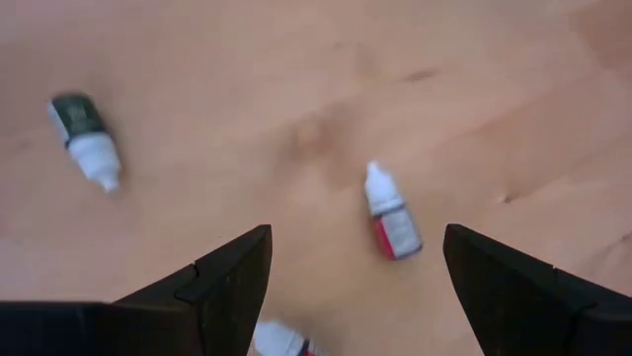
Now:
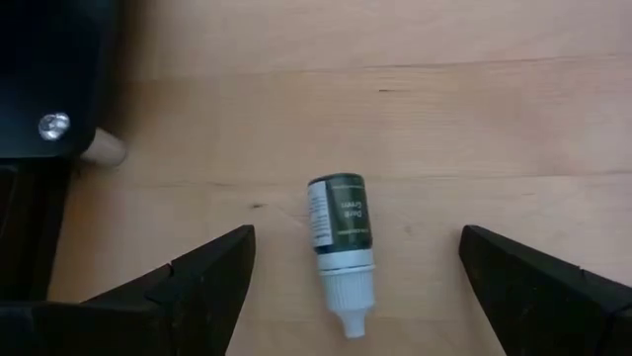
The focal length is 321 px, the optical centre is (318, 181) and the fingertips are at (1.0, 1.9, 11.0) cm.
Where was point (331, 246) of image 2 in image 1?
[69, 140]
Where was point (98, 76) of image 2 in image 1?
out of view
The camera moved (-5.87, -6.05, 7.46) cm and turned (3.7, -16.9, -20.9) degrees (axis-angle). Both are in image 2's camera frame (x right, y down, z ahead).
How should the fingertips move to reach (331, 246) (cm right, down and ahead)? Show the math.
Match in image 1: (69, 140)
Lens distortion: small
Without the rotation = (69, 140) rotated by (-3.7, 16.9, 20.9) degrees = (217, 108)
Shift in y = 108 − 246 = -138 px
Pixels from centre = 108 − 181 = -73 px
Depth = (focal length × move down − pixels from centre × move ahead) ÷ shift = (321 × (-6.05) − (-73) × 7.46) ÷ (-138) = (-1942.05 − (-544.58)) ÷ (-138) = -1397.47 ÷ (-138) = 10.1 cm
Right of the camera = (x − centre x) × depth ÷ focal length = (331 − 318) × 10.1 ÷ 321 = 0.4 cm
Down from the camera = (y − centre y) × depth ÷ focal length = (246 − 181) × 10.1 ÷ 321 = 2.0 cm
Offset = (right, down, depth) − fingertips = (0.4, 2.0, 10.1) − (1.0, 1.9, 11.0) = (-0.6, 0.1, -0.9) cm
Between the fingers? yes
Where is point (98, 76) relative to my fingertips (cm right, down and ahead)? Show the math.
Match in image 1: out of view, so can't triangulate
Depth ≈ 10.8 cm
Right of the camera = (x − centre x) × depth ÷ focal length = (98 − 318) × 10.8 ÷ 321 = -7.4 cm
Down from the camera = (y − centre y) × depth ÷ focal length = (76 − 181) × 10.8 ÷ 321 = -3.5 cm
Offset = (right, down, depth) − fingertips = (-7.4, -3.5, 10.8) − (1.0, 1.9, 11.0) = (-8.4, -5.4, -0.2) cm
Between the fingers? no
